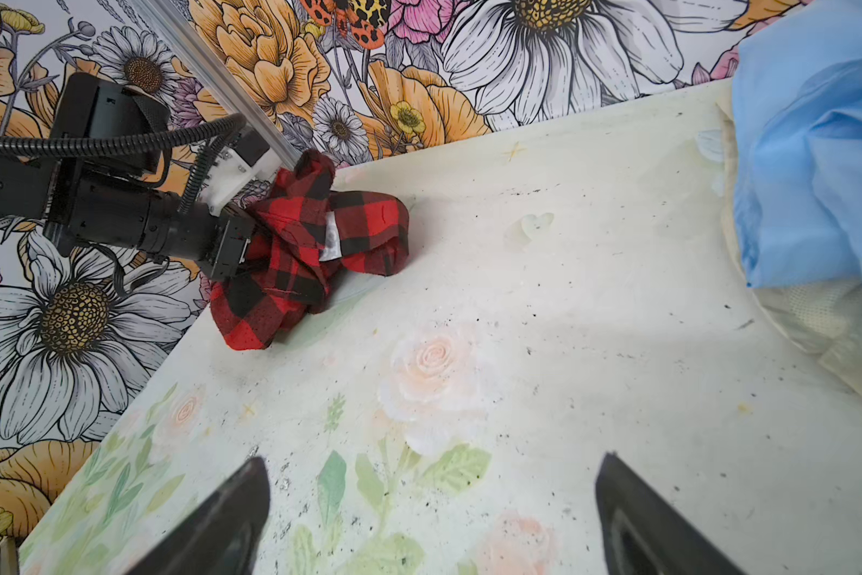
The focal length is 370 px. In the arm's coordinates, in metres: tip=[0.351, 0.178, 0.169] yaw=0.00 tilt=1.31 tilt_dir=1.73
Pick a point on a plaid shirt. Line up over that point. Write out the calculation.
Plaid shirt: at (276, 288)
Going straight down, the gripper lands at: (580, 573)
Offset right in the image ~ -0.247 m
Offset up in the image ~ 0.248 m
Image right, in the arm's axes = (cos(yaw), sin(yaw)) = (cos(0.00), sin(0.00)) = (1.000, 0.000)
Image up, in the arm's axes = (-sin(yaw), cos(yaw)) = (0.000, 1.000)
Move = offset right * image right + offset up * image up = -0.247 * (1.000, 0.000) + 0.248 * (0.000, 1.000) = (-0.247, 0.248) m
New position = tip + move = (0.351, 0.178) + (-0.247, 0.248) = (0.104, 0.426) m
Length of the move = sqrt((-0.247)**2 + 0.248**2) = 0.350 m
Lined up before moving (within 0.02 m)? 0.350 >= 0.02, so no
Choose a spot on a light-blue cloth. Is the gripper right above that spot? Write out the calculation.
Light-blue cloth: at (849, 77)
Going straight down, the gripper lands at: (580, 573)
Offset right in the image ~ 0.209 m
Offset up in the image ~ 0.168 m
Image right, in the arm's axes = (cos(yaw), sin(yaw)) = (cos(0.00), sin(0.00)) = (1.000, 0.000)
Image up, in the arm's axes = (-sin(yaw), cos(yaw)) = (0.000, 1.000)
Move = offset right * image right + offset up * image up = 0.209 * (1.000, 0.000) + 0.168 * (0.000, 1.000) = (0.209, 0.168) m
New position = tip + move = (0.351, 0.178) + (0.209, 0.168) = (0.560, 0.346) m
Length of the move = sqrt(0.209**2 + 0.168**2) = 0.268 m
Lined up (within 0.02 m)? 0.268 >= 0.02, so no
